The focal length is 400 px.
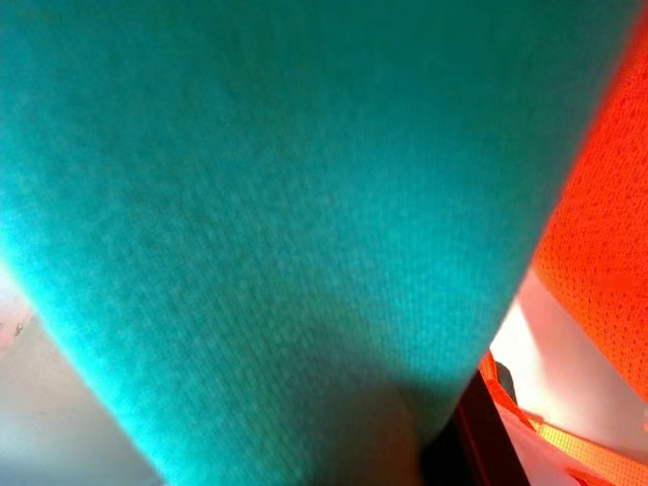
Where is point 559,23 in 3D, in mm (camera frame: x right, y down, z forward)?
(33, -30, 53)

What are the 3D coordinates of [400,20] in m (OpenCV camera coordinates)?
(0.010, -0.027, 0.049)

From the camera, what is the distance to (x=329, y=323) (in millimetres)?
56

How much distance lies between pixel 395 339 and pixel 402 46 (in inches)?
1.57

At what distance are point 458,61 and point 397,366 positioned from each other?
0.043 metres

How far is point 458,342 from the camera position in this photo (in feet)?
0.201

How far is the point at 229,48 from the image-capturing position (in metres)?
0.047

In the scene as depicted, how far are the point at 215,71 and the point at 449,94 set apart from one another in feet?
0.099

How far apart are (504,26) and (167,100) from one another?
0.144 feet

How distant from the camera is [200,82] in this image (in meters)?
0.047

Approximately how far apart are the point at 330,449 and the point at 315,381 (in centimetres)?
1.1

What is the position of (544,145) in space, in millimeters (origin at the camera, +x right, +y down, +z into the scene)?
(34, -15, 59)

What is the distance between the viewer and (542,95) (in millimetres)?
57

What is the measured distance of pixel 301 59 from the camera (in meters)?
0.048

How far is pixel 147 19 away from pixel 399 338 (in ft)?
0.171

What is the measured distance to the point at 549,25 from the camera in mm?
53

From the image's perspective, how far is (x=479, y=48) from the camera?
0.052m

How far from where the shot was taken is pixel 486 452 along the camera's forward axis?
6.0 centimetres
